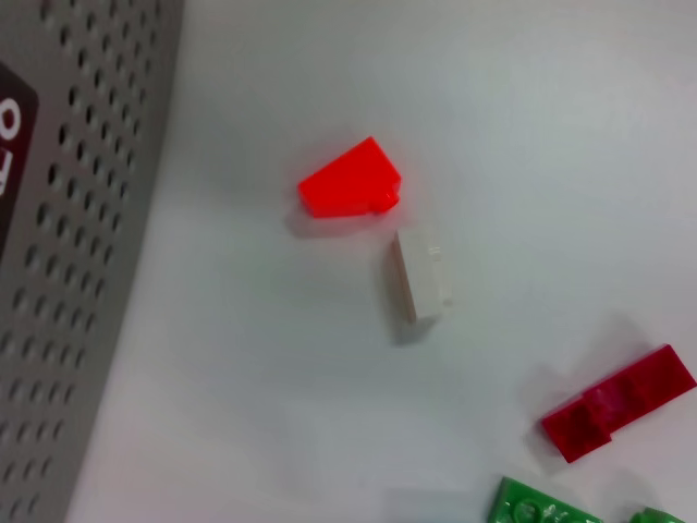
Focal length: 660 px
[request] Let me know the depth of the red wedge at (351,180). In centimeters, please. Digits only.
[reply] 22.8
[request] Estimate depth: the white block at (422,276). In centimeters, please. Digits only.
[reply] 22.1
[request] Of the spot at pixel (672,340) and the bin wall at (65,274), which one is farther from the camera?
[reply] spot at pixel (672,340)
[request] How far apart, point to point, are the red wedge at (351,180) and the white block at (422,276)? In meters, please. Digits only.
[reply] 0.041
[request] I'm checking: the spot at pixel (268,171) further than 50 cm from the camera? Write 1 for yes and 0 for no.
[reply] 0
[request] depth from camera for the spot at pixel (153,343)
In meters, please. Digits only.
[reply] 0.232
